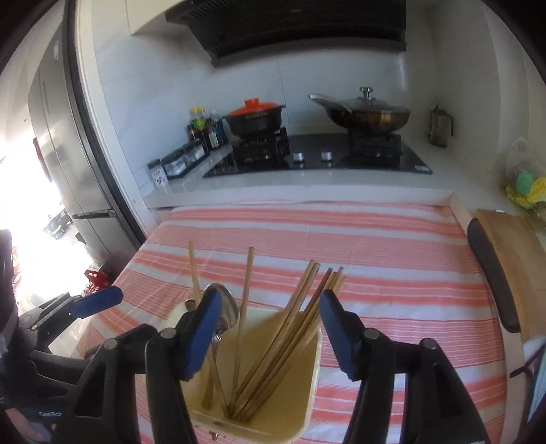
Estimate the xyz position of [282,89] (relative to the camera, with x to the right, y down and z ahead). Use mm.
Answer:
(64, -706, 829)

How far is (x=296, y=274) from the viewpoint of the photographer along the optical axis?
1.232 feet

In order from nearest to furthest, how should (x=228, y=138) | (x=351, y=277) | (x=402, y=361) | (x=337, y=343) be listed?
(x=402, y=361) < (x=337, y=343) < (x=351, y=277) < (x=228, y=138)

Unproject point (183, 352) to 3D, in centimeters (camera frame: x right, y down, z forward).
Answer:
(-3.5, 4.7, 7.1)

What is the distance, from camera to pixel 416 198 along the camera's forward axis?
44.0 cm

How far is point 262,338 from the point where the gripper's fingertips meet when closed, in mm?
99

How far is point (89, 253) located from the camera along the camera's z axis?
4.339 feet

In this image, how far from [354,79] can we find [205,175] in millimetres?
795

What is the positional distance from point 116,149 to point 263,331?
2.478 feet

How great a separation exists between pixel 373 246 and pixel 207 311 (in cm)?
37.5

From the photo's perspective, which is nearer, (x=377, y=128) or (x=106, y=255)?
(x=377, y=128)

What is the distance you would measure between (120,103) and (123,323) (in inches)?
29.26

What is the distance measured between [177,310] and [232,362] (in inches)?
3.37

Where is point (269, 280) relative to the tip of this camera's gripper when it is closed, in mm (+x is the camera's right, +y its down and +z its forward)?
(-1, 45, 246)

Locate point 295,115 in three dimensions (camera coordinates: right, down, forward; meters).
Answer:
(0.130, -0.594, 0.907)

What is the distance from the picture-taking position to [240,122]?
0.67 m

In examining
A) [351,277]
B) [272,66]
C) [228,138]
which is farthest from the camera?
[228,138]

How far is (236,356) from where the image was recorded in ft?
0.66

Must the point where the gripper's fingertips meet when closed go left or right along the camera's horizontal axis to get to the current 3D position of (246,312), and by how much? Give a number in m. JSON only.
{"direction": "left", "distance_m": 0.024}

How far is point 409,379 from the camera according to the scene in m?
0.06

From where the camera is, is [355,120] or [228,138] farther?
[228,138]

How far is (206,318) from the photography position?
95 millimetres

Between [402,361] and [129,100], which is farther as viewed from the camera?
[129,100]

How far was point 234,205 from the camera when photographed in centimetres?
60.3

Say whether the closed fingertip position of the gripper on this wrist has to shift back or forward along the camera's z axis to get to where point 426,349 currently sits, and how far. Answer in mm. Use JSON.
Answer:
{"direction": "back", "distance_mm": 65}

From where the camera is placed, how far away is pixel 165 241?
536 millimetres

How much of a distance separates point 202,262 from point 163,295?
11.4 cm
